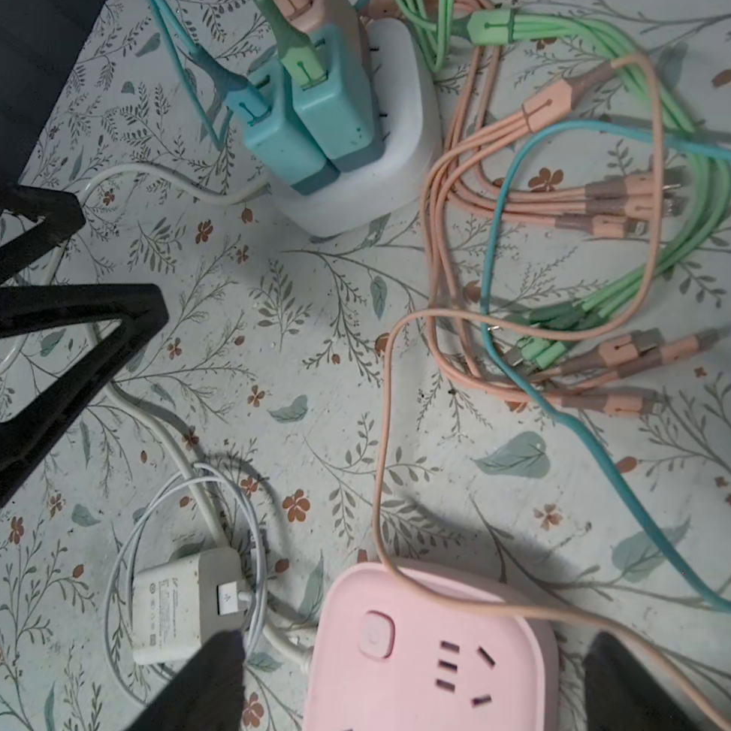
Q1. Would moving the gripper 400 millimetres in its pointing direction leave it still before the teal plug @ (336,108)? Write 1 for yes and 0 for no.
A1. 0

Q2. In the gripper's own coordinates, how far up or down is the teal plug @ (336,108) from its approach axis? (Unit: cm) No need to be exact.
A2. Up: 8 centimetres

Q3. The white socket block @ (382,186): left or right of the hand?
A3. Left

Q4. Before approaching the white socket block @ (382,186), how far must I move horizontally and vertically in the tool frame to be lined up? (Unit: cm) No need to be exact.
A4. Left: 1 centimetre, up: 5 centimetres

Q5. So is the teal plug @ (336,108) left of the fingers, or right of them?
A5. Left

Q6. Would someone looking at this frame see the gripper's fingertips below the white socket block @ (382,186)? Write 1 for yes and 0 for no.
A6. 1

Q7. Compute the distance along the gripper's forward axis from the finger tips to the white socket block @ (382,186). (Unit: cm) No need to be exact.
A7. About 21 centimetres

